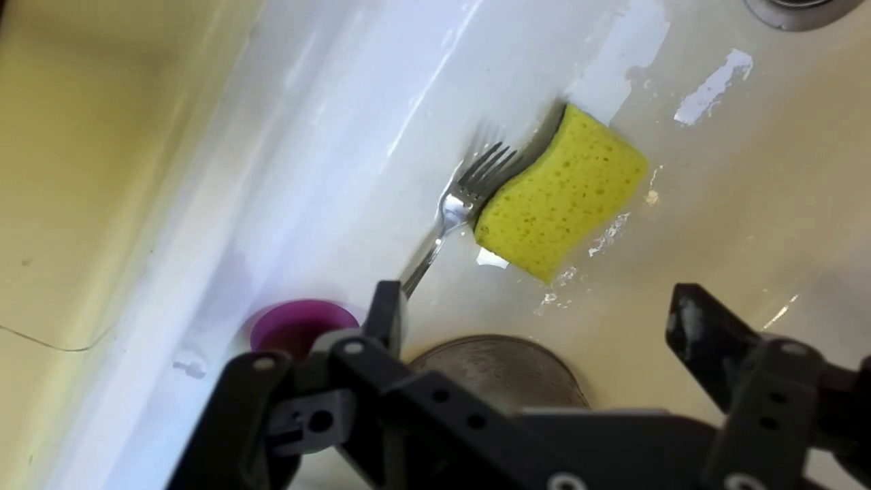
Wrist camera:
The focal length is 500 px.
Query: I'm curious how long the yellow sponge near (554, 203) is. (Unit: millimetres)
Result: Estimated 114 millimetres.
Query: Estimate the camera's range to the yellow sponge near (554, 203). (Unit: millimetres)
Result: It's about 355 millimetres away.
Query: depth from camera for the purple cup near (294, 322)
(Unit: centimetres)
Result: Maybe 39 centimetres.
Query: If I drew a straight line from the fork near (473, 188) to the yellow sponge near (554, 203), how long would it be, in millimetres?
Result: My estimate is 59 millimetres.
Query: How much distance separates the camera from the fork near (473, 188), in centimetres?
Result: It's about 36 centimetres away.
